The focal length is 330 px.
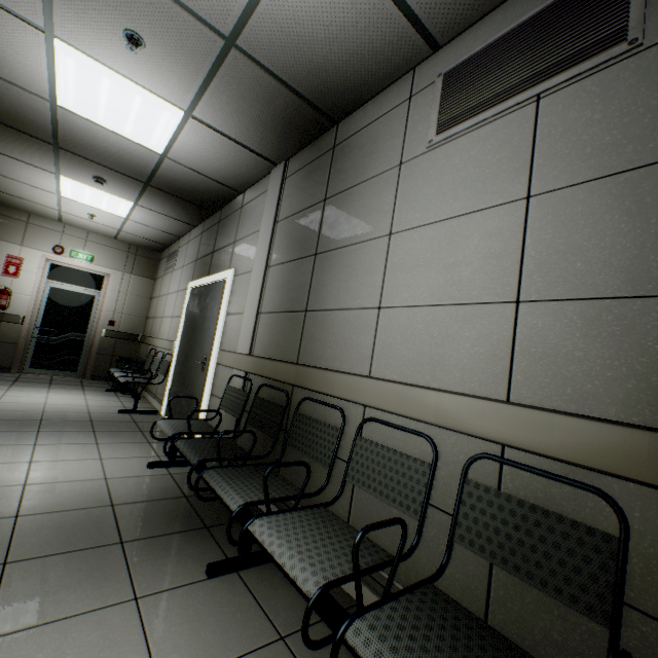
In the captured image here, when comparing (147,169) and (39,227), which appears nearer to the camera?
(147,169)

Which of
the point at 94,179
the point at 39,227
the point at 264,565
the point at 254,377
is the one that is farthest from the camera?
the point at 39,227

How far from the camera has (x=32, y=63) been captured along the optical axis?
275cm

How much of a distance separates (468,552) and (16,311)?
8.88 metres

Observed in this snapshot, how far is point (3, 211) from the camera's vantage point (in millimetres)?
6582

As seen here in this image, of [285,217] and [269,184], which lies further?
[269,184]

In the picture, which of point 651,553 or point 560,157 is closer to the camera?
point 651,553

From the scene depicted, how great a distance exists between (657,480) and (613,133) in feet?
4.14

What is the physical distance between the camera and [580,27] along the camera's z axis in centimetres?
144

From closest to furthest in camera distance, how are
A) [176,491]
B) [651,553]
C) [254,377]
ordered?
[651,553]
[176,491]
[254,377]

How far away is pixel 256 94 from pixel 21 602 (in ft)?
11.2

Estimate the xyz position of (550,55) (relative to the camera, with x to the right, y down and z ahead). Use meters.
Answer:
(1.02, -1.27, 1.52)

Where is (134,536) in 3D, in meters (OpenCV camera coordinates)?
(-1.19, 1.26, 2.01)

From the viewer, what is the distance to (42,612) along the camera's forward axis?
1387 mm

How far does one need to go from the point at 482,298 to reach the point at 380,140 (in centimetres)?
152

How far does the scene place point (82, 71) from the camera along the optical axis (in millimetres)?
2750

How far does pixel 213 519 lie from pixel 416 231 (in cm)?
239

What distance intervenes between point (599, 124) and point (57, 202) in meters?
7.66

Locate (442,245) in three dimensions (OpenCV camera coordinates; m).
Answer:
(0.62, -0.46, 1.80)

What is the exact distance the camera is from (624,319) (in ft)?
3.78

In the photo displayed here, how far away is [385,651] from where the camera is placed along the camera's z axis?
0.92m

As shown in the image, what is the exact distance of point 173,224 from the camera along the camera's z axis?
6.09 metres

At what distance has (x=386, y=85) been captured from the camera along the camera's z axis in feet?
7.91
